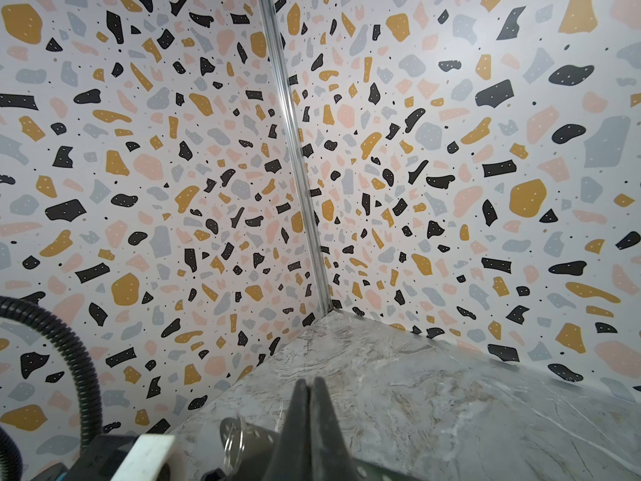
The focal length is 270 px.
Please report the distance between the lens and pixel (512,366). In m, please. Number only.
0.598

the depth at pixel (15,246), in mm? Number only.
466

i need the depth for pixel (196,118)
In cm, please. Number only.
67.5

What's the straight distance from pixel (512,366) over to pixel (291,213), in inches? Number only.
26.5

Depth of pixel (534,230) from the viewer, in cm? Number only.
51.8

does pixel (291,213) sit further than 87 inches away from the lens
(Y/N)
N

